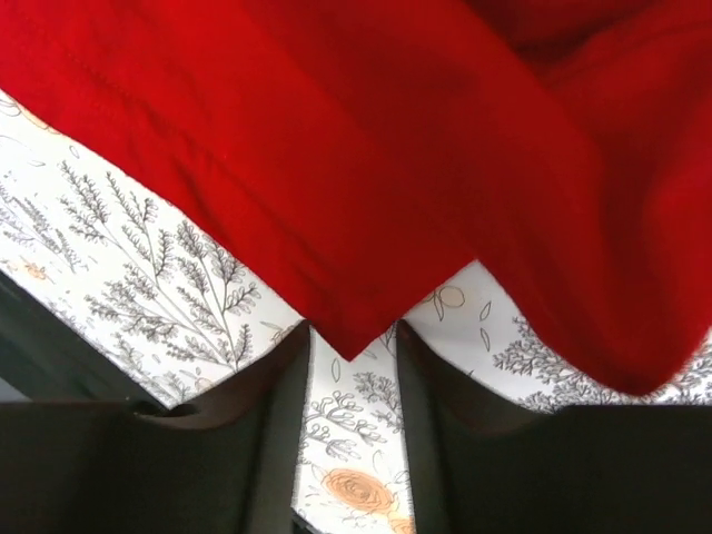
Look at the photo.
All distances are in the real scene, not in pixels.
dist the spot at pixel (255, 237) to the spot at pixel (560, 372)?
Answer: 10.8 cm
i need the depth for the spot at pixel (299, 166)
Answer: 12.2 cm
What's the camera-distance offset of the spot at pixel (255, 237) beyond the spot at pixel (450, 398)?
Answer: 6.1 cm
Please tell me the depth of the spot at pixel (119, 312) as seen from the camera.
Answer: 20.1 cm
